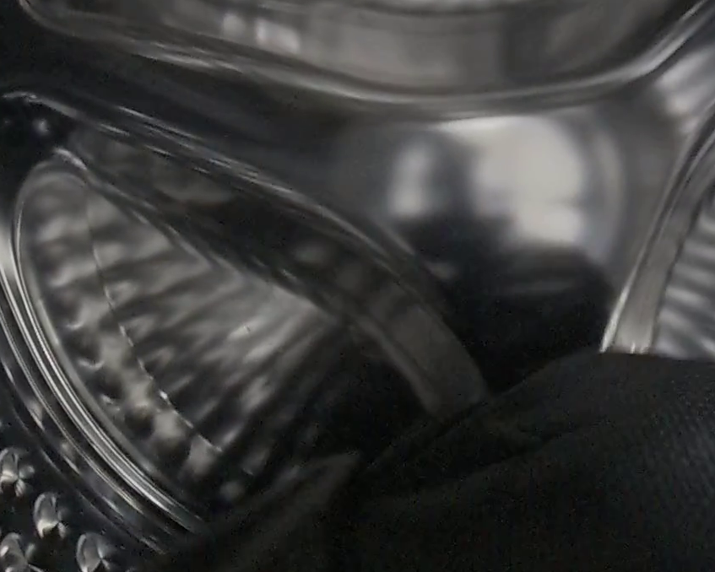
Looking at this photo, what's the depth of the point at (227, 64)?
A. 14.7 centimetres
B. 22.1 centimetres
A
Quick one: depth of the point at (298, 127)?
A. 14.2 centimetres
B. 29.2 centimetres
A
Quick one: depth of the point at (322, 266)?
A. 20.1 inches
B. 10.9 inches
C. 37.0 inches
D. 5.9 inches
D
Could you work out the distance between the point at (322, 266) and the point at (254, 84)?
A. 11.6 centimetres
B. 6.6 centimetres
B
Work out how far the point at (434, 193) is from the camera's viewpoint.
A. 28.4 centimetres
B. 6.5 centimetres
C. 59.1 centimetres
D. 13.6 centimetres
D
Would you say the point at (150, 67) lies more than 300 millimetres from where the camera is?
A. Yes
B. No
B
